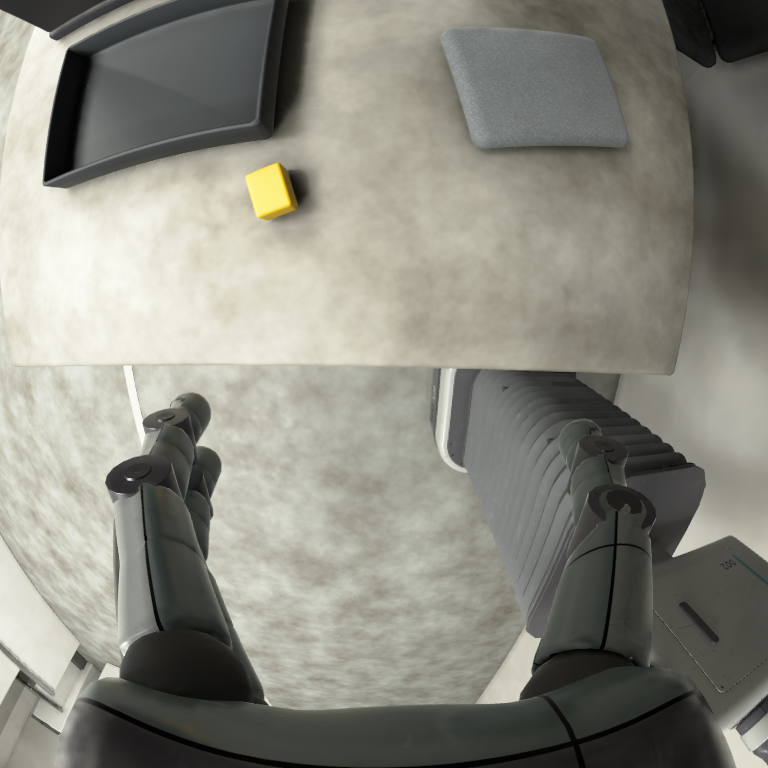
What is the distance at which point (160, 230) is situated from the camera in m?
0.335

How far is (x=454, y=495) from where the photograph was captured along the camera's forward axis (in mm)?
1514

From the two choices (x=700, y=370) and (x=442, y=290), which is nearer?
(x=442, y=290)

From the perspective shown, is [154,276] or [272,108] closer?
[272,108]

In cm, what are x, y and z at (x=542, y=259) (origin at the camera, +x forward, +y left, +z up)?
(36.1, -18.0, 14.1)

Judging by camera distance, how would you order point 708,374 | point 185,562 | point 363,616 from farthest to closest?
1. point 363,616
2. point 708,374
3. point 185,562

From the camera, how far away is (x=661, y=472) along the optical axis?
1.385 feet

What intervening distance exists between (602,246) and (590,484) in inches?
15.38

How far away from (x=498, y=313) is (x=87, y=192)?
1.815 ft

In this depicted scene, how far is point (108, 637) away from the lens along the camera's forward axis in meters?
2.201

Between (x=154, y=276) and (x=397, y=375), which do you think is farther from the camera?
(x=397, y=375)

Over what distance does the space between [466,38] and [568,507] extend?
0.642 meters

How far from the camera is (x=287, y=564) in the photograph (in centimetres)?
165.6

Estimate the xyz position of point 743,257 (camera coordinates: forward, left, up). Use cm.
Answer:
(62.3, -107.4, 37.8)

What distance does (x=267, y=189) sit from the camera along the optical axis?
0.299 meters

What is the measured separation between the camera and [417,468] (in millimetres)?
1457

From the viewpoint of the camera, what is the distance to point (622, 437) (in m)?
0.546

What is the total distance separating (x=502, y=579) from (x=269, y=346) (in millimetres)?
1965

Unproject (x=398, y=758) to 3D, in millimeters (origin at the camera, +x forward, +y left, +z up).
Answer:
(18, -1, -31)

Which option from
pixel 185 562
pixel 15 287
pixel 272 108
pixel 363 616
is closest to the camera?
pixel 185 562

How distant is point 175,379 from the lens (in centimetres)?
129.4

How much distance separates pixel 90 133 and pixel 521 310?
0.608 meters

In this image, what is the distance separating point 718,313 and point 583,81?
3.243 feet
